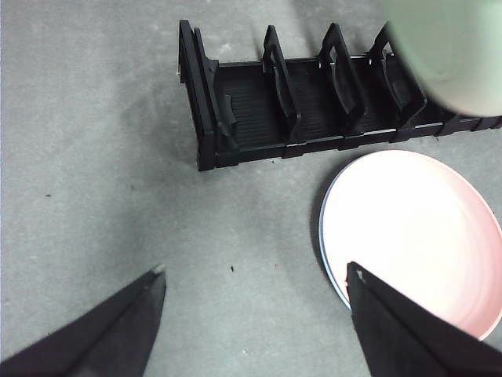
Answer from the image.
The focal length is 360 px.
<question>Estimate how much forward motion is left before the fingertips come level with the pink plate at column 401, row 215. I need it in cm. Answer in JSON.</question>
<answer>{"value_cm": 25.2}</answer>
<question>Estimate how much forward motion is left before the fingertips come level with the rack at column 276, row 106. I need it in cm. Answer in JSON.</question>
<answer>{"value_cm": 30.2}</answer>
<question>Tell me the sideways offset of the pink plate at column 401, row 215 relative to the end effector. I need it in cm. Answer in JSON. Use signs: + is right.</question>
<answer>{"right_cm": 15.8}</answer>
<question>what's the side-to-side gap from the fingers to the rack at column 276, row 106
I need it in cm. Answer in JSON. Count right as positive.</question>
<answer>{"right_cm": 2.1}</answer>
